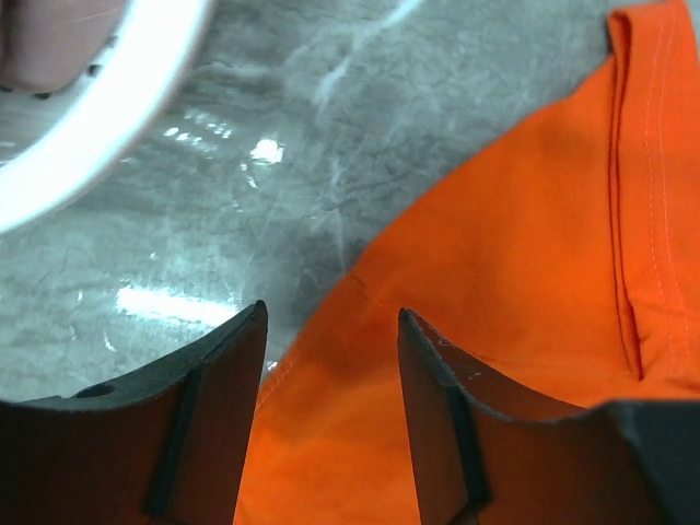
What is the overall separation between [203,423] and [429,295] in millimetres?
115

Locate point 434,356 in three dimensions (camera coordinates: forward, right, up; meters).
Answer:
(0.099, 0.020, -0.021)

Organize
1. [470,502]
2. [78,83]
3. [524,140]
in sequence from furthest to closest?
[524,140], [78,83], [470,502]

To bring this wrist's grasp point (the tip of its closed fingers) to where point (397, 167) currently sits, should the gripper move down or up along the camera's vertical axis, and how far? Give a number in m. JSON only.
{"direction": "up", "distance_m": 0.057}

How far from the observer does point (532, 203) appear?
17.5cm

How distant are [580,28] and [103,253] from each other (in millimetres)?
207

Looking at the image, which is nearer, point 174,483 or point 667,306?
point 174,483

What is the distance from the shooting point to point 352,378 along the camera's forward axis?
189mm

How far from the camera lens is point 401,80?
0.537 feet

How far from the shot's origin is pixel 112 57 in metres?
0.143

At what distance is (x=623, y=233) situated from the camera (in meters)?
0.181

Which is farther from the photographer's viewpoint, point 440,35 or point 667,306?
point 667,306

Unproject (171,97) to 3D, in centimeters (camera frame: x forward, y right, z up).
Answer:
(15.9, -6.6, 6.3)

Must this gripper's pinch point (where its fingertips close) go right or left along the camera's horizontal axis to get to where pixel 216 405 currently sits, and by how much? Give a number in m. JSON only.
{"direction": "left", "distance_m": 0.024}

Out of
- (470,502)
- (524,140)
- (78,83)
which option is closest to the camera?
(470,502)

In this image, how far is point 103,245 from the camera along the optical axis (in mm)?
170

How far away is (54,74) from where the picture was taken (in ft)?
0.473

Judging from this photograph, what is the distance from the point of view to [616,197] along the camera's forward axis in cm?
17.7

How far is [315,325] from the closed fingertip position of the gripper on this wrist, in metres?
0.037

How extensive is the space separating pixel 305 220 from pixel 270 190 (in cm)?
1.8

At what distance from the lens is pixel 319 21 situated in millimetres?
156

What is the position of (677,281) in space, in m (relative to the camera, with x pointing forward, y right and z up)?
(0.188, 0.146, -0.007)

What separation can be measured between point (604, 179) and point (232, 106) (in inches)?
5.99

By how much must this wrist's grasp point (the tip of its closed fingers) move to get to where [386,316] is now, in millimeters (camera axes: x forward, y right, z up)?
(34, 22, -4)

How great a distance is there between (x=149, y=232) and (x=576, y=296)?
0.182 m

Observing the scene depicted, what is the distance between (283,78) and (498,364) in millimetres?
151

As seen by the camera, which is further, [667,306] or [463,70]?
[667,306]
